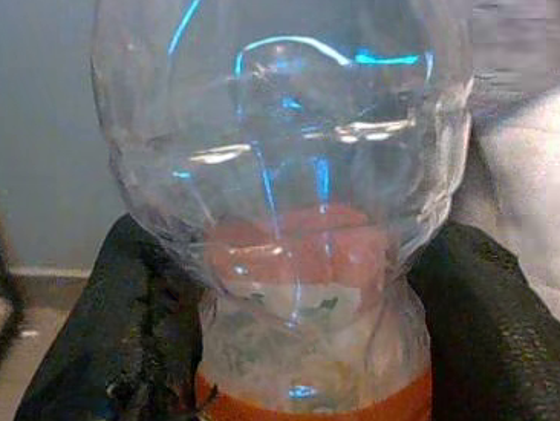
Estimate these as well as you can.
**Question:** Am I right that point (510, 115) is closer to the camera than point (173, 368), or not?
**Answer:** No.

**Question:** How far is point (433, 388) from where the picture was taken?
**Answer:** Approximately 3 inches.

**Question:** In three-dimensional space, how far apart are point (510, 115) and point (173, 368)?
**Answer:** Approximately 24 inches.

**Question:** Point (372, 288) — depth?
**Answer:** Approximately 3 inches.

**Question:** How far is point (169, 227) from where the picture was taken?
**Answer:** Approximately 3 inches.

